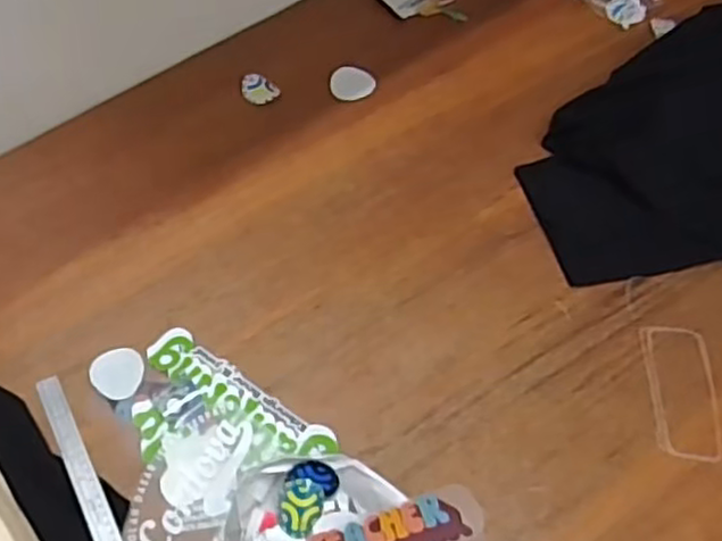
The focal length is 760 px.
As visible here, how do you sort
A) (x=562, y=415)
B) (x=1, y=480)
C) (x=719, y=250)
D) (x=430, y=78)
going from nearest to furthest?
1. (x=1, y=480)
2. (x=562, y=415)
3. (x=719, y=250)
4. (x=430, y=78)

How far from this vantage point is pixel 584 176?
3.465ft

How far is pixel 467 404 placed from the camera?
0.857m

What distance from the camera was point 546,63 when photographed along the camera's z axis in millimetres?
1157

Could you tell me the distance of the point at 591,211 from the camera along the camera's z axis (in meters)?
1.042

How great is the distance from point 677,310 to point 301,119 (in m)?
0.514

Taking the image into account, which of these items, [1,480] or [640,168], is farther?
[640,168]

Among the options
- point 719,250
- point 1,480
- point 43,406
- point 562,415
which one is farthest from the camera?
point 719,250

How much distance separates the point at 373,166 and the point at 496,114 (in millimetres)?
195

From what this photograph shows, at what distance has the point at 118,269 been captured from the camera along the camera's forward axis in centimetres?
89.1

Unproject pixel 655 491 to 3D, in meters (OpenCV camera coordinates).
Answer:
(0.285, 0.221, 0.832)

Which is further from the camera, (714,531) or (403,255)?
(403,255)

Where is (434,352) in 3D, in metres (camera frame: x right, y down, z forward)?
(0.076, 0.093, 0.885)

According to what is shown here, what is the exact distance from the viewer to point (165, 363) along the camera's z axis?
2.704ft

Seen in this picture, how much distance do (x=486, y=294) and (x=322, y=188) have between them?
0.794 feet

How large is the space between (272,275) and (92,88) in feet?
1.266

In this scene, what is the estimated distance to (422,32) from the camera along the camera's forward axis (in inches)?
46.43

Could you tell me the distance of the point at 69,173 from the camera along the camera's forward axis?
95.4 cm

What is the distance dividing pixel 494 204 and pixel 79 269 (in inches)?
20.53

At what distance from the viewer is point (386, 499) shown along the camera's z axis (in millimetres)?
747

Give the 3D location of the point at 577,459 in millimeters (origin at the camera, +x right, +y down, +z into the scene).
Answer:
(212, 194, 836)

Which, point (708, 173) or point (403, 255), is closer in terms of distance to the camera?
point (403, 255)

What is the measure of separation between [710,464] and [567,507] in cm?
15.6
